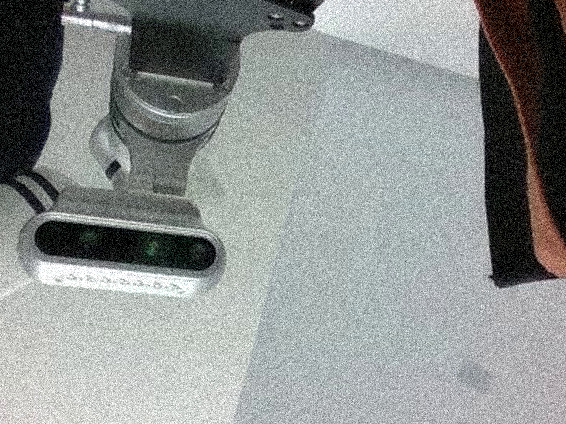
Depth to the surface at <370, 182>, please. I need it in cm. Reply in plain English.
It's about 84.2 cm away.

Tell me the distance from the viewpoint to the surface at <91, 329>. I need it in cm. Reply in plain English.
It's 189.6 cm away.

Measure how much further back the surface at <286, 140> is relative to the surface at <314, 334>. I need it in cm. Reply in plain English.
by 111.0 cm

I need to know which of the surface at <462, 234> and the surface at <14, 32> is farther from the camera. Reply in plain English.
I think the surface at <14, 32>.

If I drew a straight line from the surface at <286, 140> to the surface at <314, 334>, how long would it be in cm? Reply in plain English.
Roughly 114.0 cm.

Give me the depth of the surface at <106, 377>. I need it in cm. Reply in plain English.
188.9 cm, roughly.

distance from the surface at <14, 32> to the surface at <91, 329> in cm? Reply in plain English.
Roughly 100.9 cm in a straight line.

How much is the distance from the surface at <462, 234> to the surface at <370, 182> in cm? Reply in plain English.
About 9.6 cm.

